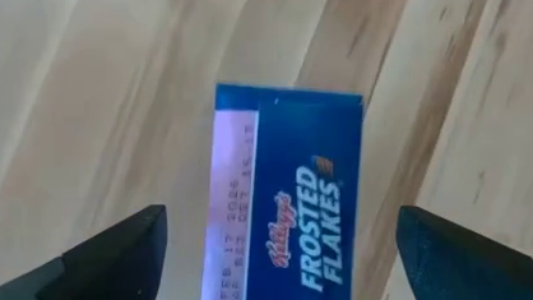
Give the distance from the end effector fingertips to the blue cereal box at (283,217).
That's about 0.004 meters.
